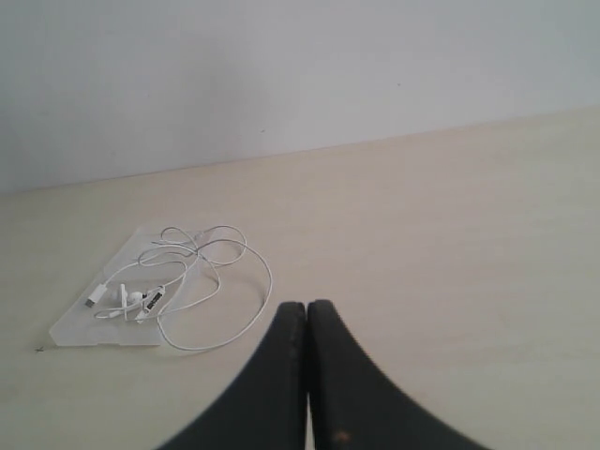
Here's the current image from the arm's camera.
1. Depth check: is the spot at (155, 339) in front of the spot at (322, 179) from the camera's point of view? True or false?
True.
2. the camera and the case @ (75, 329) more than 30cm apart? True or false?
True.
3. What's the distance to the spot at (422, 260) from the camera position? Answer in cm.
Approximately 44.1cm.
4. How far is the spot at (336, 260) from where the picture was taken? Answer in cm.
Approximately 46.6cm.
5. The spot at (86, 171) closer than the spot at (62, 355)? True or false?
False.
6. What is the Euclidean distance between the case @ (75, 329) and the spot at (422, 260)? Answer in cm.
Approximately 33.7cm.
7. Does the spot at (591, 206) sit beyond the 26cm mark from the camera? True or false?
True.
